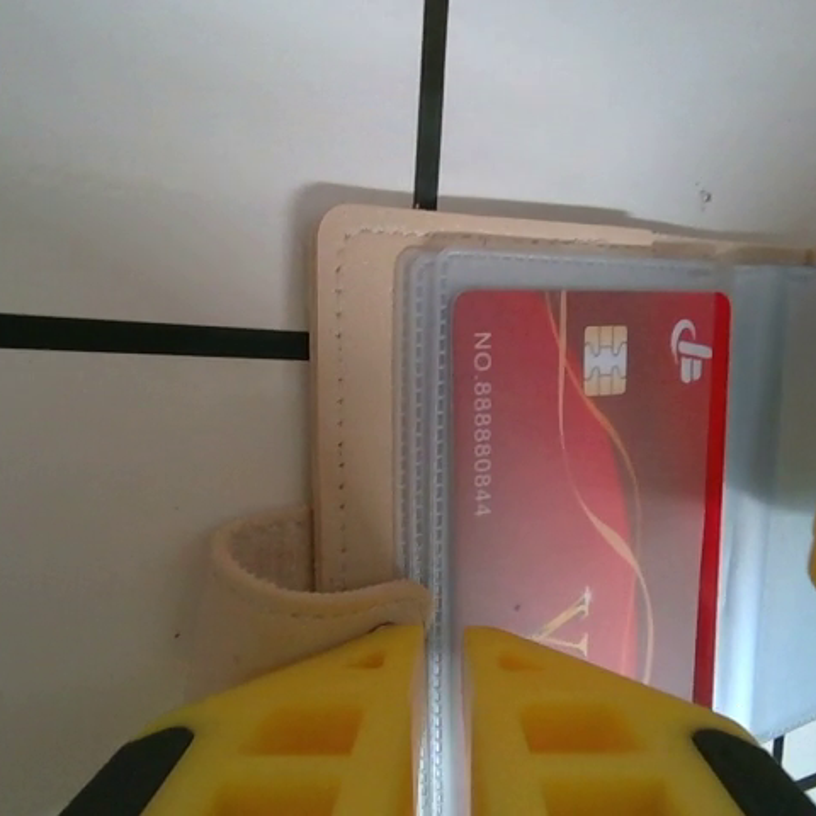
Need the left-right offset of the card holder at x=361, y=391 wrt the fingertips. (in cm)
That's 1.2cm to the left.
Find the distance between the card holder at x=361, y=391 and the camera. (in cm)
Somewhere near 9.6cm.
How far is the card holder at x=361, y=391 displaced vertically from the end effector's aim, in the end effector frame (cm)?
3.2cm up relative to the gripper axis.
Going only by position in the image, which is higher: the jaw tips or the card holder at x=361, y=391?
The card holder at x=361, y=391 is higher in the image.
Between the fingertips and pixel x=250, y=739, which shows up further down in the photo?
Pixel x=250, y=739 is further down in the photo.
